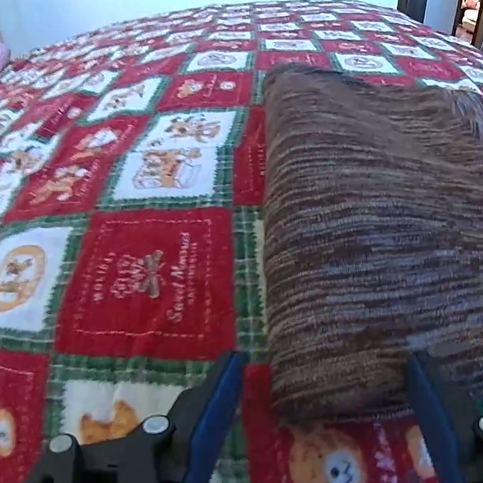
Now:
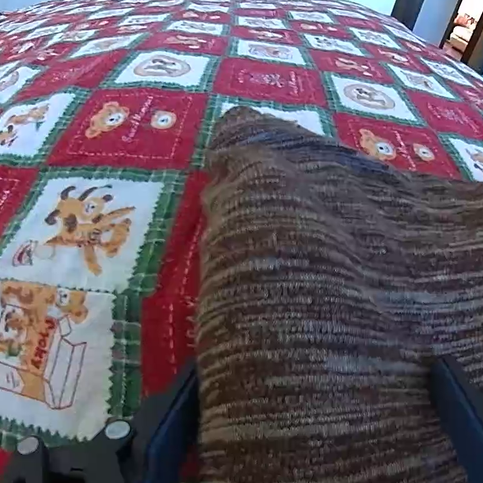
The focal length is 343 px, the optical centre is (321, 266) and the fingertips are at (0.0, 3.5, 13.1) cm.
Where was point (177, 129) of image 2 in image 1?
[238, 89]
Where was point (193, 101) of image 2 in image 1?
[244, 75]
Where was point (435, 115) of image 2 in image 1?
[414, 69]
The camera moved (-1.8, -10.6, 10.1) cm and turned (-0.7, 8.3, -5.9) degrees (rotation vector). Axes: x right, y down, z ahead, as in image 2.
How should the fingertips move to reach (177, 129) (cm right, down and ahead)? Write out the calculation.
Same point in image 1: (238, 89)
Lens distortion: too large to triangulate
Depth by eye ≈ 18.4 cm
Right of the camera ≈ -8.8 cm
Down from the camera ≈ -8.3 cm
Offset = (right, down, depth) - fingertips = (-8.8, -8.3, 18.4) - (0.0, 3.5, 13.1) = (-8.8, -11.8, 5.3) cm
Would the fingertips close on that exact spot? no
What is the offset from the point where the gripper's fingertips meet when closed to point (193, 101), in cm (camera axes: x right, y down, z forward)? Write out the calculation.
Same point in image 1: (244, 75)
Lens distortion: too large to triangulate
Depth by eye ≈ 20.9 cm
Right of the camera ≈ -9.0 cm
Down from the camera ≈ -11.6 cm
Offset = (right, down, depth) - fingertips = (-9.0, -11.6, 20.9) - (0.0, 3.5, 13.1) = (-9.0, -15.1, 7.8) cm
Would the fingertips close on that exact spot? no
